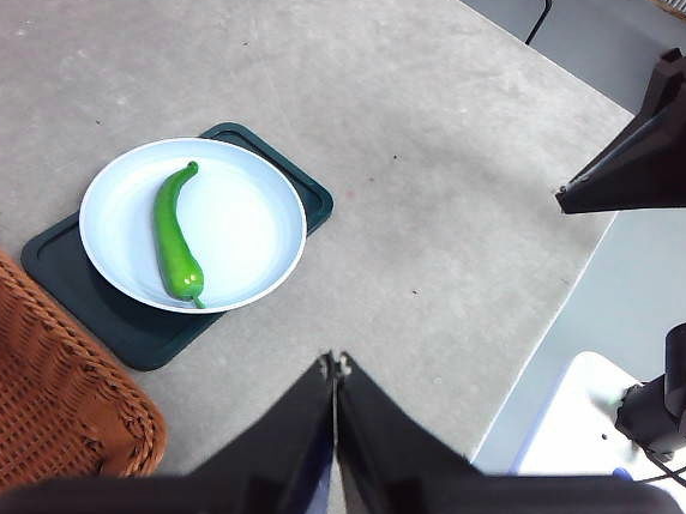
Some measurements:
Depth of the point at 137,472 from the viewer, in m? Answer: 0.345 metres
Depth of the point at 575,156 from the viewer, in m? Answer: 0.736 metres
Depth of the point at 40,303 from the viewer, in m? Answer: 0.395 metres
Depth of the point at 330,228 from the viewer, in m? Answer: 0.574 metres
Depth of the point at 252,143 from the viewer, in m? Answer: 0.604 metres
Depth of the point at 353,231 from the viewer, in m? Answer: 0.578 metres
